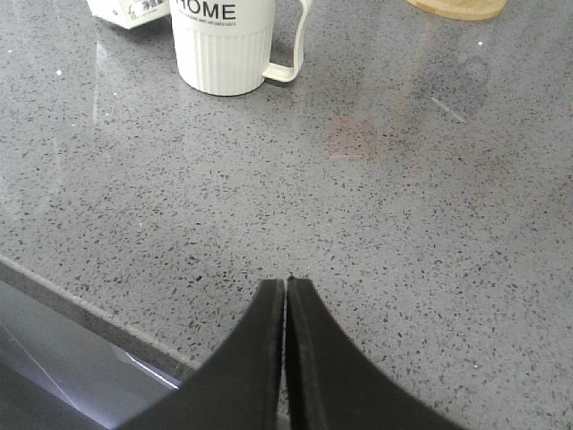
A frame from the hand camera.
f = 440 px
Query: Tell me: the point at column 491, row 25 or the point at column 109, row 148, which is nearer the camera? Answer in JSON.
Result: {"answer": "point at column 109, row 148"}
Query: Say the depth of the point at column 177, row 296. Give it in m. Answer in JSON.
Result: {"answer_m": 0.242}
Query: Give me the depth of the point at column 158, row 260. Give it in m. Answer in JSON.
Result: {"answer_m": 0.255}
Query: How much is the distance from the point at column 177, row 296 to the point at column 109, row 148? Give it in m. Answer in JSON.
Result: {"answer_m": 0.128}
Query: I want to know how far the point at column 517, row 276 is from the camera. Give it in m. Answer in JSON.
Result: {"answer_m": 0.273}
Query: What is the distance between the point at column 300, row 358 and the point at column 158, row 260, measured point to point? Give it in m. Answer in JSON.
Result: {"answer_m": 0.191}
